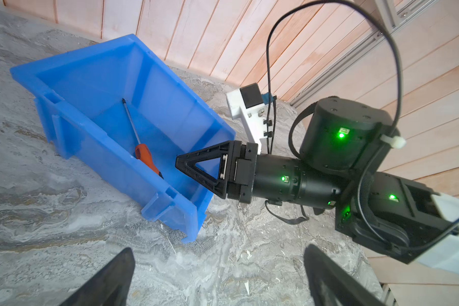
The left-right offset of the blue bin at pixel 80,82 with respect to the end effector is 166 mm to the left.
The horizontal offset in the image from the tool tip to the screwdriver at pixel 143,154 is 118 mm to the left.
Counting only the direction the gripper points, the blue bin at pixel 80,82 is ahead of the jaw tips by 163 mm.
